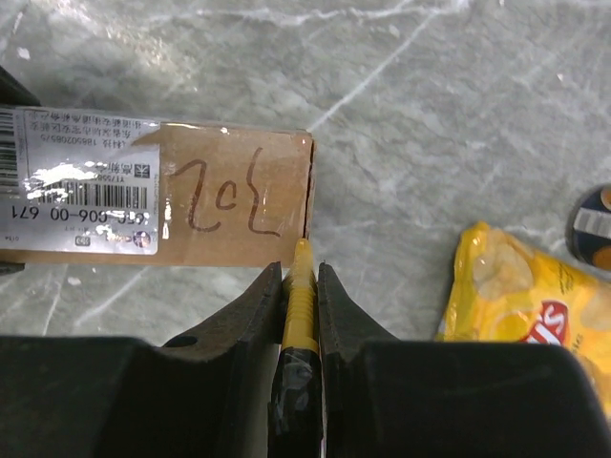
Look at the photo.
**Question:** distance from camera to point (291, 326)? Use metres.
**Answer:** 0.102 metres.

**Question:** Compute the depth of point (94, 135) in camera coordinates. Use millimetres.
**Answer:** 169 millimetres.

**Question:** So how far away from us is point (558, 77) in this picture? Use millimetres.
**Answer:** 288 millimetres.

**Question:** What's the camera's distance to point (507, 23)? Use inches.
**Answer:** 10.7 inches.

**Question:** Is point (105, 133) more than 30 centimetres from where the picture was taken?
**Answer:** No.

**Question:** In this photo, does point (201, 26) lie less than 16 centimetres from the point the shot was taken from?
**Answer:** No.

